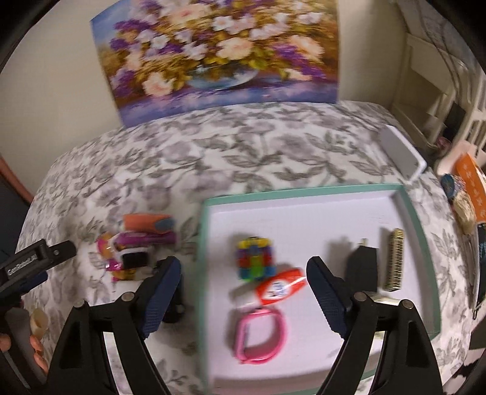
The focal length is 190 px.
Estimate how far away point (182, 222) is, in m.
0.246
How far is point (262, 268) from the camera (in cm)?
16.8
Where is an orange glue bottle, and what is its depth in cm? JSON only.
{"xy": [281, 287], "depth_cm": 16.7}
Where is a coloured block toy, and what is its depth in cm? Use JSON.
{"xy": [255, 258], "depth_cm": 17.1}
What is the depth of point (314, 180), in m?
0.256
